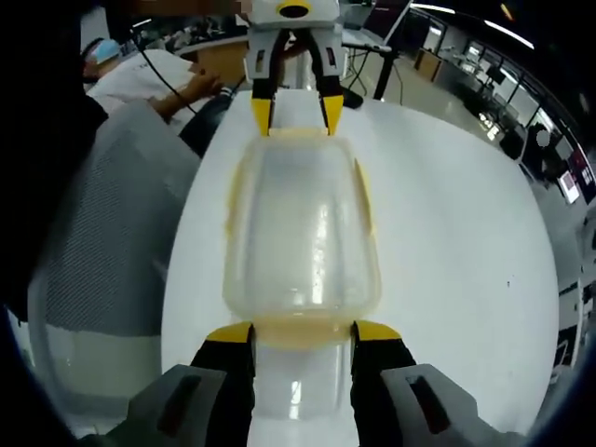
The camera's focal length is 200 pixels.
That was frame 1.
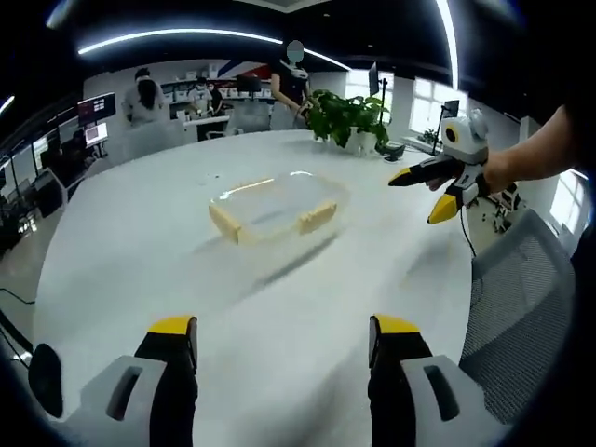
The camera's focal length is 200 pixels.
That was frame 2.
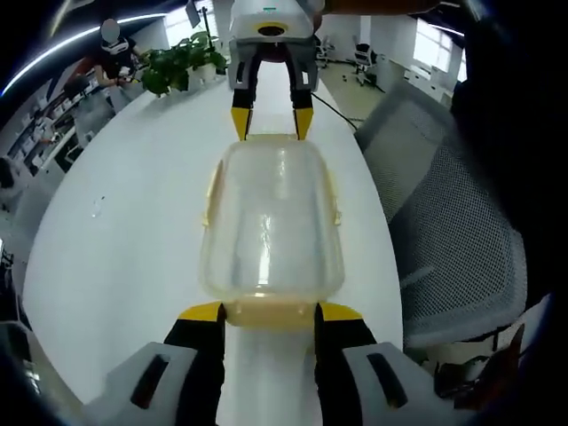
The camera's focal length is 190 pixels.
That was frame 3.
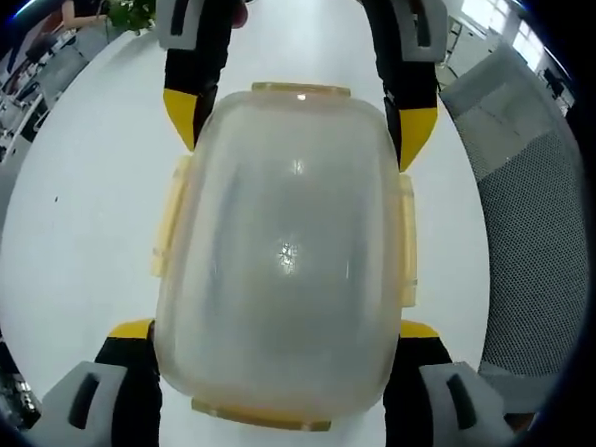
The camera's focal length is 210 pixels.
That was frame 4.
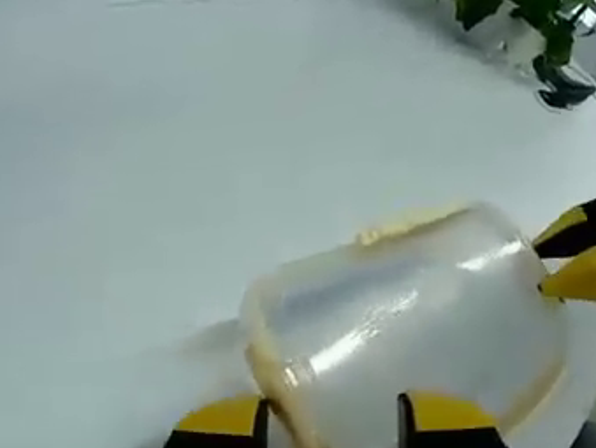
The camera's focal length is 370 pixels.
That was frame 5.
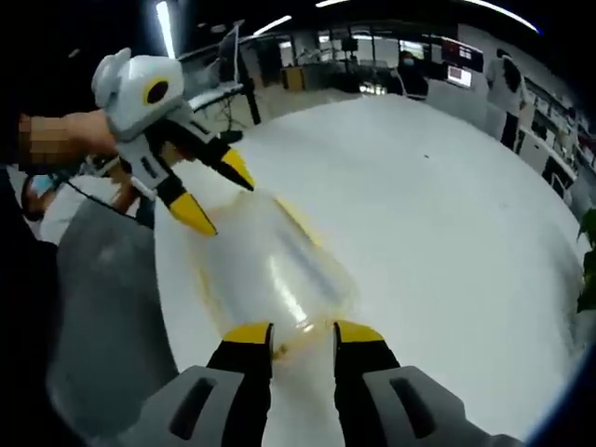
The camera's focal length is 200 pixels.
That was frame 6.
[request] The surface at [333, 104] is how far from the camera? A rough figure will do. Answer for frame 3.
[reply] 18 in
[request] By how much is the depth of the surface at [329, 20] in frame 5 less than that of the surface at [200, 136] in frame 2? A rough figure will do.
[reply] 83 in
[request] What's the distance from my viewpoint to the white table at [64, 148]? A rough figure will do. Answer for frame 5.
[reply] 8 in
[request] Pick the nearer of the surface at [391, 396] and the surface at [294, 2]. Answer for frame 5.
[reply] The surface at [391, 396]
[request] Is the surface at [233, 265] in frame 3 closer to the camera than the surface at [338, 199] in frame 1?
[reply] Yes
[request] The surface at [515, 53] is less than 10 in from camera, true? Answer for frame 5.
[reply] No
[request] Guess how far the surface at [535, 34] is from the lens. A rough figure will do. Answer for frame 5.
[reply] 20 in
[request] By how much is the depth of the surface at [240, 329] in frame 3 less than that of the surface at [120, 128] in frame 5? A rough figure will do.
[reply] 2 in
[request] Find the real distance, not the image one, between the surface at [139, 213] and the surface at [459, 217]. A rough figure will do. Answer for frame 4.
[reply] 12 in
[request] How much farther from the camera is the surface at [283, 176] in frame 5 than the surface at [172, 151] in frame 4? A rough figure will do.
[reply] 3 in
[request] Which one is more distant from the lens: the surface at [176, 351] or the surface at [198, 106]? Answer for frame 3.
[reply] The surface at [198, 106]
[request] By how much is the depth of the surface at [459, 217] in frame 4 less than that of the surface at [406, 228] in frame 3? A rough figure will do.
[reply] 3 in
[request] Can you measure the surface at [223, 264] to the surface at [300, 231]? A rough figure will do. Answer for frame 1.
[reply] 4 in
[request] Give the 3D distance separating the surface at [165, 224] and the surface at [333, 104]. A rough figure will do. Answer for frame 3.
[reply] 20 in
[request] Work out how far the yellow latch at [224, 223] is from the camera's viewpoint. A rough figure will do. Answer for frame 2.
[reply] 8 in
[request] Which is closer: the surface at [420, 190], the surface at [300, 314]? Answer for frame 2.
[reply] The surface at [300, 314]
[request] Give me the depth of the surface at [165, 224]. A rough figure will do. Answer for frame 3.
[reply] 10 in
